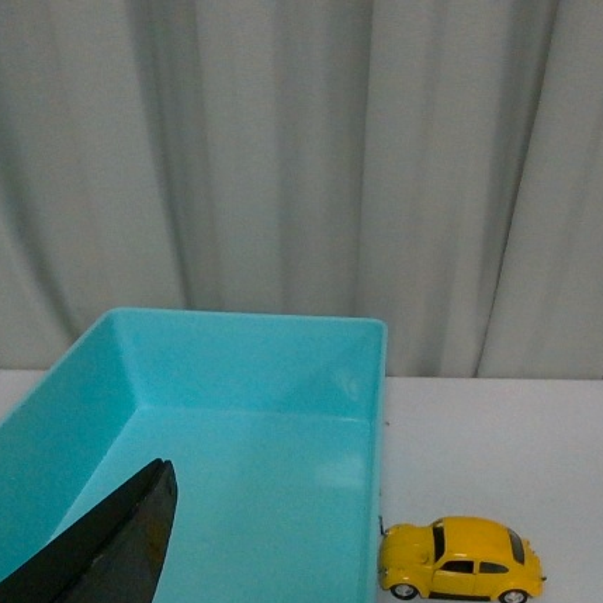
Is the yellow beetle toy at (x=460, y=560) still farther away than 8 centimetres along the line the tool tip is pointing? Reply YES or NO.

YES

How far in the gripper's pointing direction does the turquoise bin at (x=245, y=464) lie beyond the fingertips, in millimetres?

About 275 millimetres

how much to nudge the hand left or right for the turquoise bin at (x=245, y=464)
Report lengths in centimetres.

Left by 8.9 centimetres

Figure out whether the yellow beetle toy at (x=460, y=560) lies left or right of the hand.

Right

